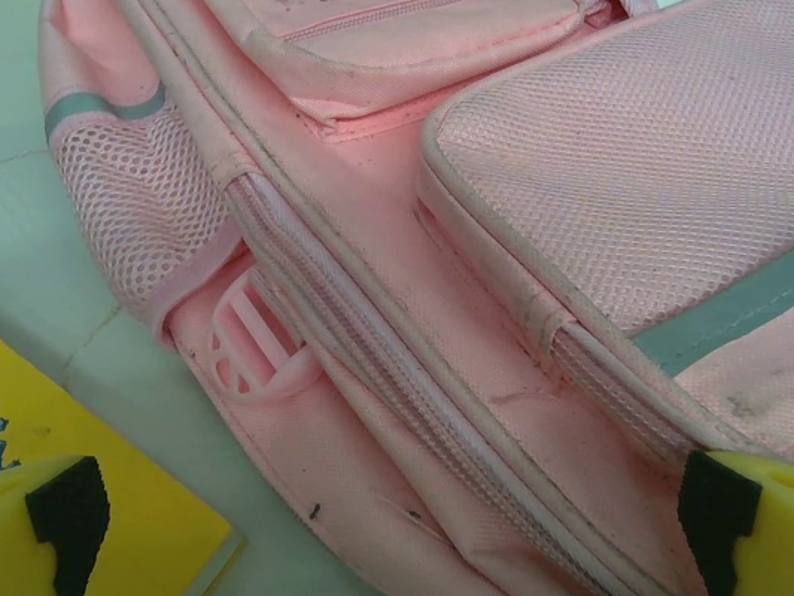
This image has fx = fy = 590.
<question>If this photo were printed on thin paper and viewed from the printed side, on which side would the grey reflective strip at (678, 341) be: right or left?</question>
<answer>right</answer>
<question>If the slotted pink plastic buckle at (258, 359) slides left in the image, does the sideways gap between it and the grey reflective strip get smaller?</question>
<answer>no</answer>
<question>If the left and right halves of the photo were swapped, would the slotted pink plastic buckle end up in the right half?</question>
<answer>yes</answer>
